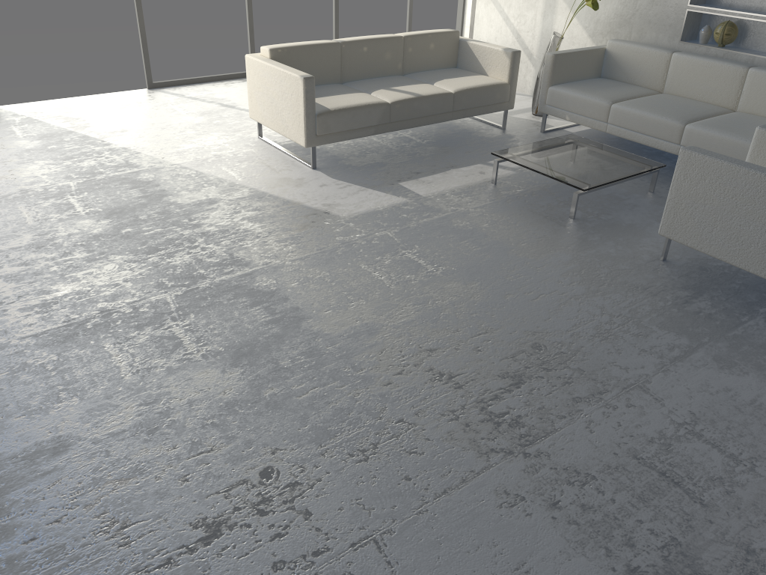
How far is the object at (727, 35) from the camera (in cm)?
475.7
